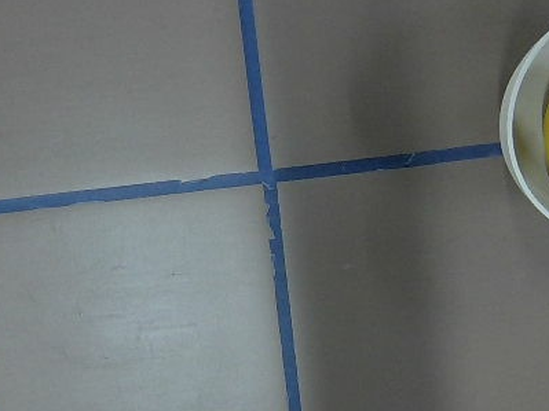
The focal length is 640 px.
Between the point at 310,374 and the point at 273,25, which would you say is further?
the point at 310,374

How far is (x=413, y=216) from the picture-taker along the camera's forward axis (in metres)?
0.470

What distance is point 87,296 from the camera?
1.564ft

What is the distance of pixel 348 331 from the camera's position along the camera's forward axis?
48.3 cm

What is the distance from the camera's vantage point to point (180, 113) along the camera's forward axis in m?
0.457

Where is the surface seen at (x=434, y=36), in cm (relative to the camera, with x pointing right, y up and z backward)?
(11.2, 11.9, -45.1)

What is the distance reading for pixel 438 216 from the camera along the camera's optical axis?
1.545 ft

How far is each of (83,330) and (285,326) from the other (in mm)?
153

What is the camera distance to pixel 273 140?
461 millimetres

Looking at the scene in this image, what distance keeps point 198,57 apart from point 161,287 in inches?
6.74

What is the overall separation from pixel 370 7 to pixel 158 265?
0.240m

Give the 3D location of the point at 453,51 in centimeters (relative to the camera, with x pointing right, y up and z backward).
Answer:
(12.6, 10.9, -45.3)

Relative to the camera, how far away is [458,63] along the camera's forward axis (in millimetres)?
455

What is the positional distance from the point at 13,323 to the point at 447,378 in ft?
1.095

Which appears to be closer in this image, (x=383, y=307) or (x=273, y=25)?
(x=273, y=25)

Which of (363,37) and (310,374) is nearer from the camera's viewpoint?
(363,37)

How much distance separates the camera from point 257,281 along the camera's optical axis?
18.76 inches

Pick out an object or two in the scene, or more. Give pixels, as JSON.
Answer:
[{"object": "bowl", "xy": [515, 121]}]
